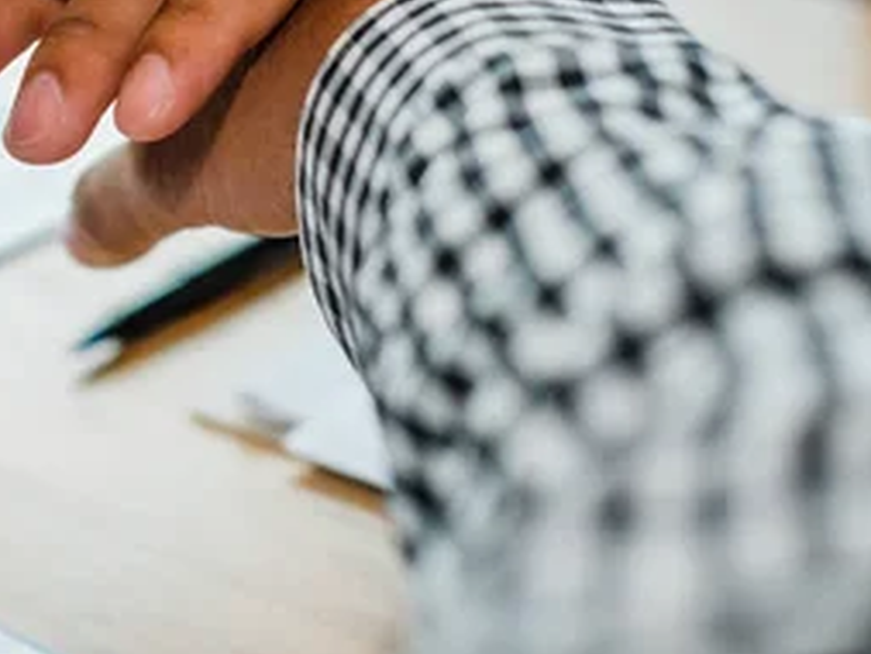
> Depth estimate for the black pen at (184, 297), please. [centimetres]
about 88.6 cm
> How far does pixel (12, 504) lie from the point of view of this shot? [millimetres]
about 806 mm
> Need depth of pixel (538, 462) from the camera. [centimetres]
about 58.7 cm
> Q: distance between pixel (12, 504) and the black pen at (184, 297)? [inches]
about 4.0 in
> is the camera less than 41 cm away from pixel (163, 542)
no
